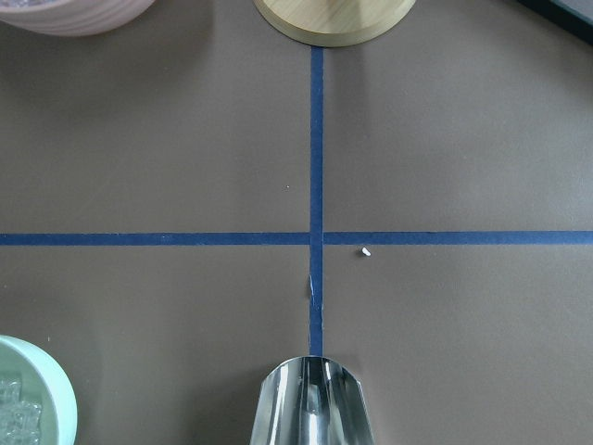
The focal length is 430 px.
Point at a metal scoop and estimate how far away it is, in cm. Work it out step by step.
Pixel: (311, 402)
Opposite edges: (258, 400), (363, 400)
Span in the image = 363 - 258 = 105 px
Actual span ≈ 7.5 cm
Depth = focal length * actual span / span in the image = 430 * 7.5 / 105 = 30.7 cm
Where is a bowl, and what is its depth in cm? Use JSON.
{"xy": [58, 18], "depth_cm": 30.8}
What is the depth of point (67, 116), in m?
0.363
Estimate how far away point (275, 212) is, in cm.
33.9
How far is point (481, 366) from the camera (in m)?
0.314
